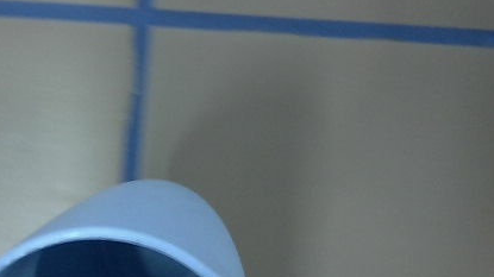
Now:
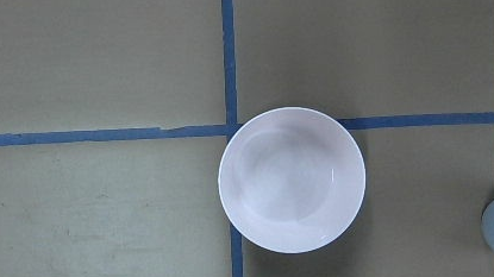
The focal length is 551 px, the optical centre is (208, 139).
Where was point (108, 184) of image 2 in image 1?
out of view
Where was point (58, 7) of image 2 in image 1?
out of view
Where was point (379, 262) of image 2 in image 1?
out of view
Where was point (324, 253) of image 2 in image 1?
out of view
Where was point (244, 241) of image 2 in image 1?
out of view
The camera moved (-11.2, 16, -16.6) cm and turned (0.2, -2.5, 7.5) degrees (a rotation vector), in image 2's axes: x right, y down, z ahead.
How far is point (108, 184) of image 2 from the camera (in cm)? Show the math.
Match in image 1: out of view, so can't triangulate
Depth ≈ 49.5 cm
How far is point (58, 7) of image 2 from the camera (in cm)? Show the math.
Match in image 1: out of view, so can't triangulate
Depth ≈ 48.6 cm
